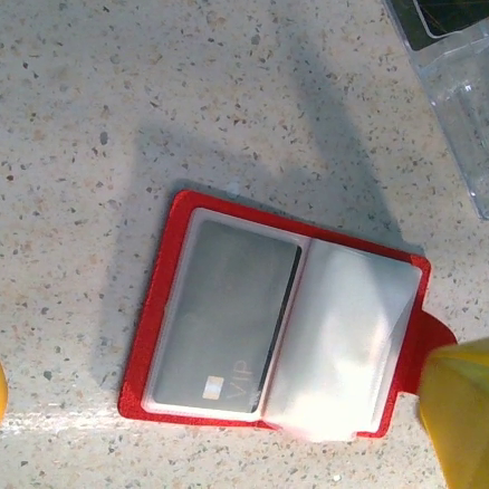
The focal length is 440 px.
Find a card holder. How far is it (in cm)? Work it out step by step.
Location: (278, 322)
Edge pixels: (270, 428), (325, 230)
Span in the image = sqrt((325 - 270)^2 + (428 - 230)^2) = 205 px
True span: about 10.4 cm
Distance = focal length * true span / span in the image = 440 * 10.4 / 205 = 22.3 cm
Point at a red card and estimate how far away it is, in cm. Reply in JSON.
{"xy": [427, 333], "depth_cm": 25.1}
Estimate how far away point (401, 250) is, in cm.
24.2
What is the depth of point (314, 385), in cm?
22.1
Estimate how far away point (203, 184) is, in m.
0.203
